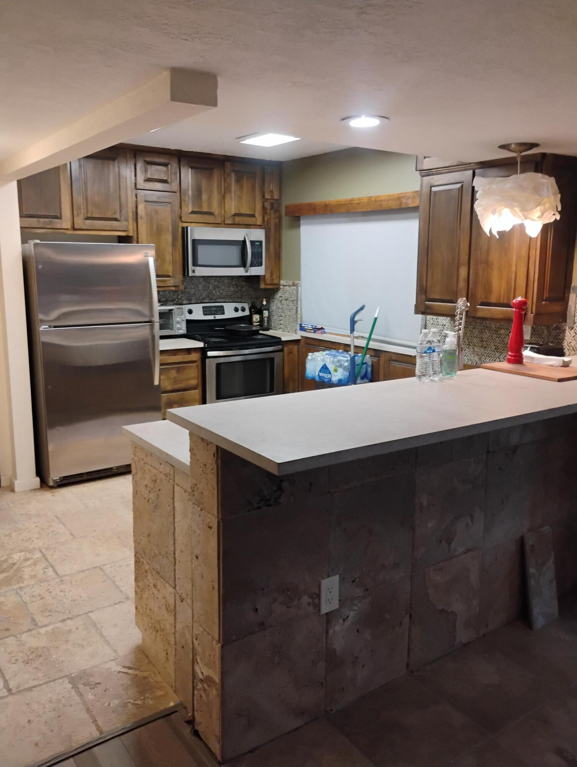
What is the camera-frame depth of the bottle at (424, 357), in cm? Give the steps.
Opposite edges: (424, 328), (423, 380)
Actual size across the view ≈ 21.8 cm
Size in the image = √((424 - 423)² + (380 - 328)²) = 52 px
Focal length ≈ 620 px
Depth = focal length · actual size / size in the image = 620 · 21.8 / 52 = 259.9 cm
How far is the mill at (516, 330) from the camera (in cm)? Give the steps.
Opposite edges: (519, 296), (514, 364)
Actual size across the view ≈ 33.5 cm
Size in the image = √((519 - 514)² + (364 - 296)²) = 68 px
Depth = focal length · actual size / size in the image = 620 · 33.5 / 68 = 305.4 cm
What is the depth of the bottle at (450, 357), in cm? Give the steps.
Opposite edges: (451, 331), (448, 377)
Actual size across the view ≈ 20.8 cm
Size in the image = √((451 - 448)² + (377 - 331)²) = 46 px
Depth = focal length · actual size / size in the image = 620 · 20.8 / 46 = 280.3 cm
